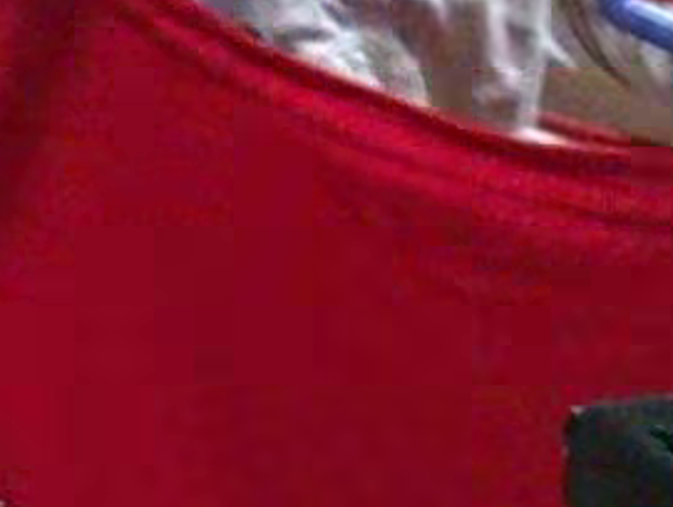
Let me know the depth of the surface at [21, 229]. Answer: 0.321m.
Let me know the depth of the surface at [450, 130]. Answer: 0.230m.
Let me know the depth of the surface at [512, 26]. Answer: 0.249m.
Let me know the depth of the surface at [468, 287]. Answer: 0.235m.
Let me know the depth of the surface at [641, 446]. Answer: 0.090m.
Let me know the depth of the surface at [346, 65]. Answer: 0.261m.
